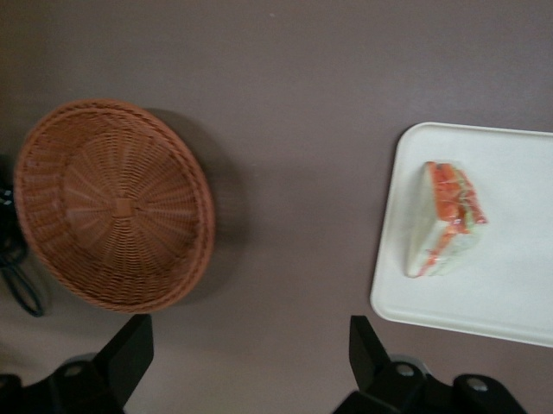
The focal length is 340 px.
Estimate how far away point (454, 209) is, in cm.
34.0
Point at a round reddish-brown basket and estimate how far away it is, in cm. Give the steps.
Position in the image: (114, 202)
Endpoints: (44, 118), (186, 291)
Size in the image = sqrt((186 - 44)^2 + (291 - 118)^2) = 224 px
Actual size ≈ 28.9 cm
Distance from the camera = focal length * actual size / size in the image = 340 * 28.9 / 224 = 43.9 cm
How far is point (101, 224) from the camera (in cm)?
49.7
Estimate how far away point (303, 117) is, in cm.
42.3
